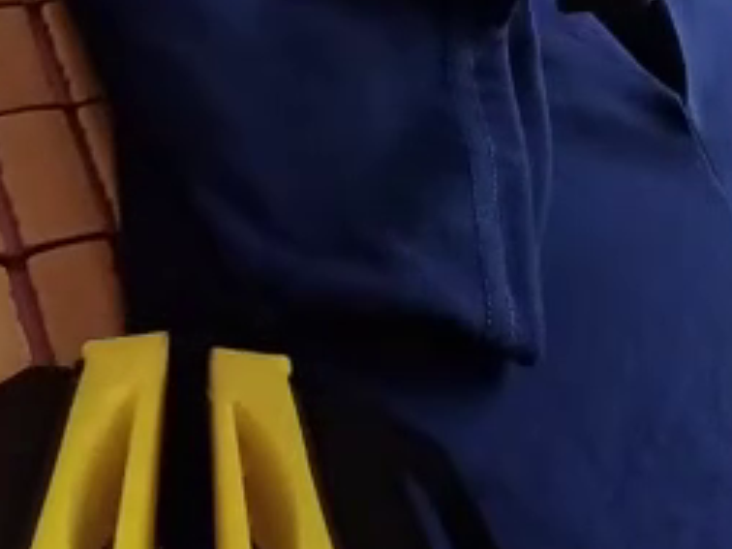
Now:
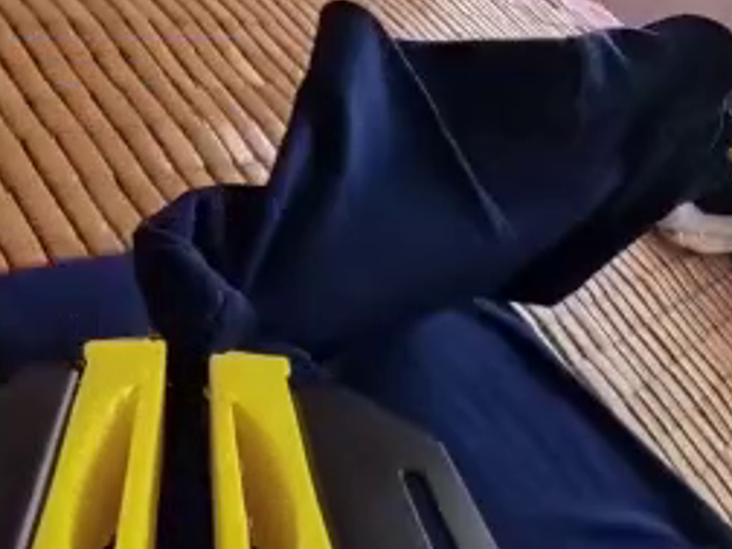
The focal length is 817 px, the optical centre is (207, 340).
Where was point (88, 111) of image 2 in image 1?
out of view
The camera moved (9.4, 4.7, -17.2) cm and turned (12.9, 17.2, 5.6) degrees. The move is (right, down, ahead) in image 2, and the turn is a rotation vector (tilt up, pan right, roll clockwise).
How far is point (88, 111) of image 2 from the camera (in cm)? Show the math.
Match in image 1: out of view, so can't triangulate
Depth ≈ 51.1 cm
